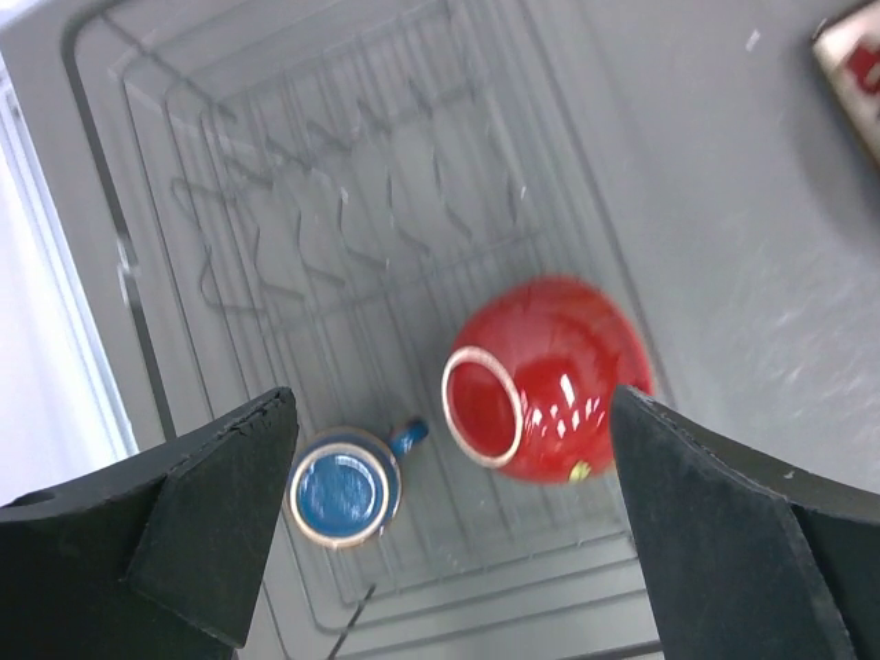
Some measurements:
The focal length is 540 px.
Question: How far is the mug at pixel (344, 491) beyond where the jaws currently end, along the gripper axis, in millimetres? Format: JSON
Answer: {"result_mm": 32}

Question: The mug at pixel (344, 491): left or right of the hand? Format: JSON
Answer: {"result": "left"}

